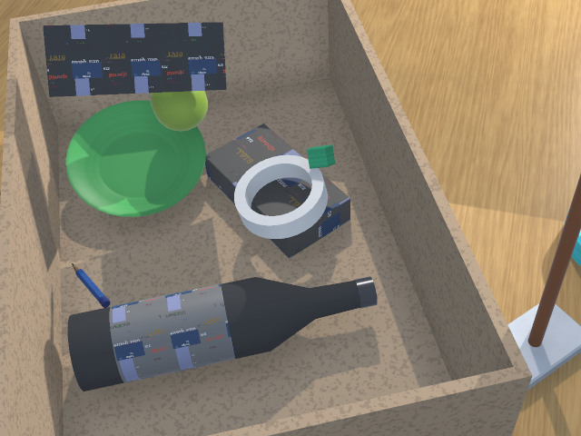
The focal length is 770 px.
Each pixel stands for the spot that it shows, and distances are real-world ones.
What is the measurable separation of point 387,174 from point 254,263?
0.179m

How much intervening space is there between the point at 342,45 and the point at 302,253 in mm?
270

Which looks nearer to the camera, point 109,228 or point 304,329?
point 304,329

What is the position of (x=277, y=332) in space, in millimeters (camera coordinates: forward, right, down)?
(750, -13, 112)

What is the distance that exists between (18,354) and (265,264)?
0.305 meters

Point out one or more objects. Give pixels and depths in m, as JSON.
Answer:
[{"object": "block", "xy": [320, 156], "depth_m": 0.843}, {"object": "pencil", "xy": [92, 287], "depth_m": 0.781}, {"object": "plate", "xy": [133, 161], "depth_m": 0.950}]

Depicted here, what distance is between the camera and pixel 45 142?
37.07 inches

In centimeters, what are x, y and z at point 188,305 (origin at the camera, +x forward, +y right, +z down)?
(74.3, -9.8, 8.4)

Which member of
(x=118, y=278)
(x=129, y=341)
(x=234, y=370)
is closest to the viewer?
(x=129, y=341)

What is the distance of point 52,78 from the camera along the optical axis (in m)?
0.791

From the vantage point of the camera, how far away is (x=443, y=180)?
943 mm

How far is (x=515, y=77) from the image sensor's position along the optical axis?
1.065 metres

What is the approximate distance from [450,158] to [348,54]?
18.3 centimetres

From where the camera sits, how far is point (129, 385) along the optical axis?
2.544 feet

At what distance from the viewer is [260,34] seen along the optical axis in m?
1.006

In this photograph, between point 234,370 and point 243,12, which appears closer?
point 234,370

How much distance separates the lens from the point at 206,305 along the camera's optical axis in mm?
742

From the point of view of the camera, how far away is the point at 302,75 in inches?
42.15
